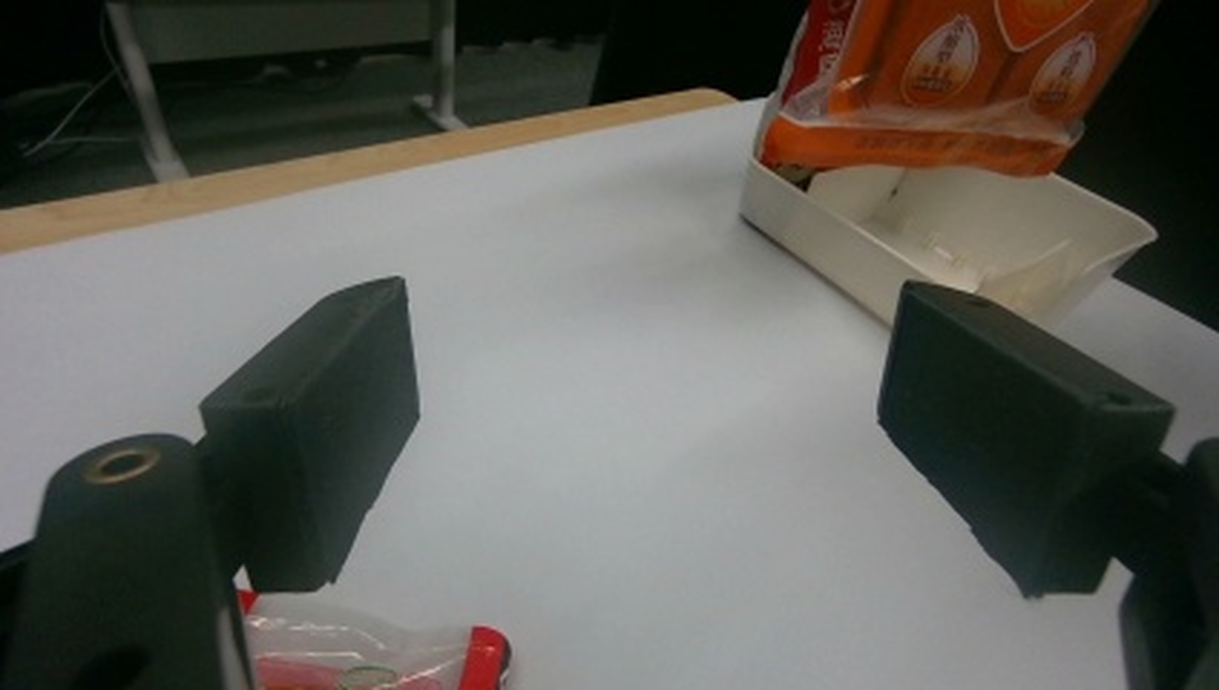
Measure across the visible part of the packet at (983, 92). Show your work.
Real size: about 17.7 cm
Endpoints: (777, 92), (1096, 92)
Size in pixels = 1096 - 777 = 319 px
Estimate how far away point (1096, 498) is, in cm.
7.1
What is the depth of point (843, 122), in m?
0.313
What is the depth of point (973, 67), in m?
0.296
